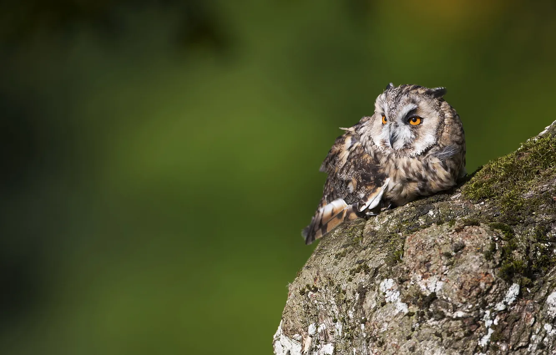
<question>Judging by the image, how wide do you think the owl at (x=391, y=157) is?</question>
<answer>13.4 cm</answer>
<question>Tell me the distance between the camera and the owl at (x=391, y=157).</question>
<answer>90.4 cm</answer>
